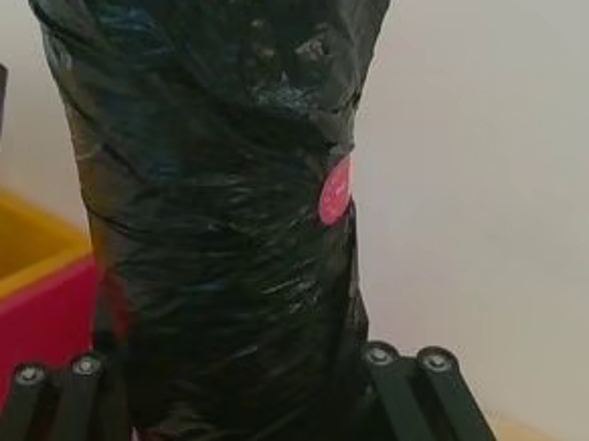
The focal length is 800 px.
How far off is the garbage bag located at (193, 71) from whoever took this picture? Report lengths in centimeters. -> 10.2 centimeters.
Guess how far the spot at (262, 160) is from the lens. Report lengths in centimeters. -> 11.2 centimeters.
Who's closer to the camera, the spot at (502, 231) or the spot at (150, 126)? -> The spot at (150, 126).
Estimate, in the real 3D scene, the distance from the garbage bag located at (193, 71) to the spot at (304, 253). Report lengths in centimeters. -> 3.8 centimeters.
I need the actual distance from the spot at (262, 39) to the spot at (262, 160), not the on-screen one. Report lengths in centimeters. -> 1.9 centimeters.
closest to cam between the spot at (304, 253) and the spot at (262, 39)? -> The spot at (262, 39).
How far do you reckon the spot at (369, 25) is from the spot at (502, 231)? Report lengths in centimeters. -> 25.8 centimeters.
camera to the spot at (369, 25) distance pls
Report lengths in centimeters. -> 11.3 centimeters.
